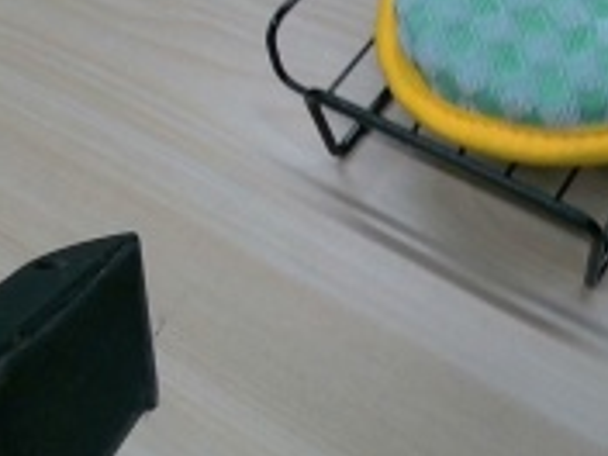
**Question:** What's the depth to the spot at (x=188, y=53)?
**Answer:** Somewhere near 33.7 cm.

**Question:** Tell me: the spot at (x=471, y=260) or the spot at (x=15, y=1), which is nearer the camera?
**Answer:** The spot at (x=471, y=260) is in front.

**Question:** i need the depth for the spot at (x=226, y=450)
**Answer:** 24.9 cm or so.

**Question:** please estimate depth for the spot at (x=533, y=63)
**Answer:** 21.2 cm from the camera.

**Question:** At what distance from the camera does the spot at (x=274, y=357) appear?
**Answer:** Somewhere near 26.0 cm.

**Question:** How far is the spot at (x=226, y=450) located from the spot at (x=274, y=357)?
**Answer:** It's about 3.3 cm.

**Question:** The spot at (x=416, y=67) is how far from the camera?
**Answer:** Looks like 23.4 cm.

**Question:** How far is the spot at (x=471, y=260) from the spot at (x=188, y=53)?
**Answer:** Roughly 16.0 cm in a straight line.

